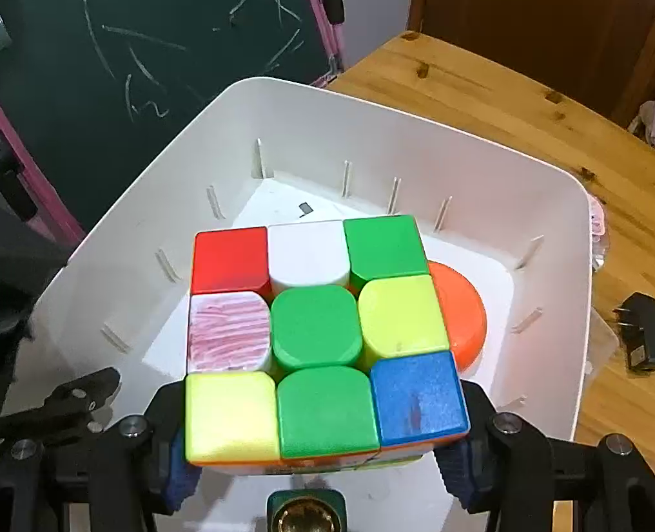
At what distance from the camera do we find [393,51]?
451 millimetres

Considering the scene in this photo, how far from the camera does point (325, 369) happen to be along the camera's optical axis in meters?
0.084

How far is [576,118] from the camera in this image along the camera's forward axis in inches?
15.73

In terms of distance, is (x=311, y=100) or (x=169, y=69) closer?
(x=311, y=100)

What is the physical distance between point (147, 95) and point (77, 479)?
462mm

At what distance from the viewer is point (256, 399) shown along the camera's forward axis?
81mm

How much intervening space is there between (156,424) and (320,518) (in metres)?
0.112

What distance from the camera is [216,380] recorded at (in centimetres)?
8.2

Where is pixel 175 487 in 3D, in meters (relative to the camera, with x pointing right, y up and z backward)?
(-0.031, -0.047, -0.069)

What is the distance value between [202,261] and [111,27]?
423 mm

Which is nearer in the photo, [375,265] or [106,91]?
[375,265]

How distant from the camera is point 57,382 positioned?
0.177 metres

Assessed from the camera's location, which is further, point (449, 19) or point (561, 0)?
point (449, 19)

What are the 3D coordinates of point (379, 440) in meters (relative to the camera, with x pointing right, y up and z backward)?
(0.011, -0.036, -0.076)

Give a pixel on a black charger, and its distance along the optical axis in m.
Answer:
(646, 332), 0.222 m

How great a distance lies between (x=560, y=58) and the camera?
1.069 metres

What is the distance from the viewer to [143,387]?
22.3 cm

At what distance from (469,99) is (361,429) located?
0.419 meters
